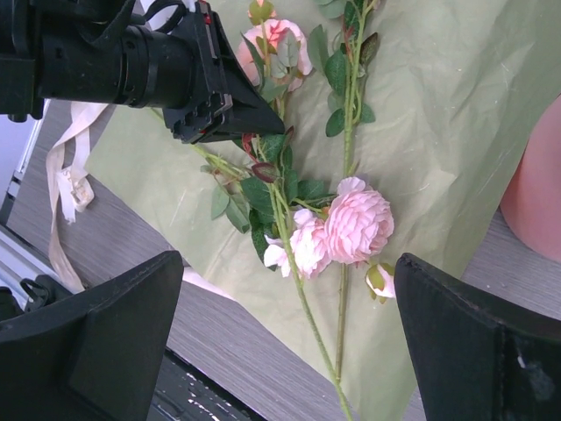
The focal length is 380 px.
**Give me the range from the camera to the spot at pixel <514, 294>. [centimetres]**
approx. 31.5 cm

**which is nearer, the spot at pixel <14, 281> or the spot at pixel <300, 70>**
the spot at pixel <300, 70>

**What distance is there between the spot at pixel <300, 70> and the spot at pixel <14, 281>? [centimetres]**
approx. 53.2 cm

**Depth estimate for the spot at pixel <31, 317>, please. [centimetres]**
approx. 8.7 cm

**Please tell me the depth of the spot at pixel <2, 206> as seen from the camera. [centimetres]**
approx. 65.1 cm

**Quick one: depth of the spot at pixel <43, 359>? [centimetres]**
approx. 6.9 cm

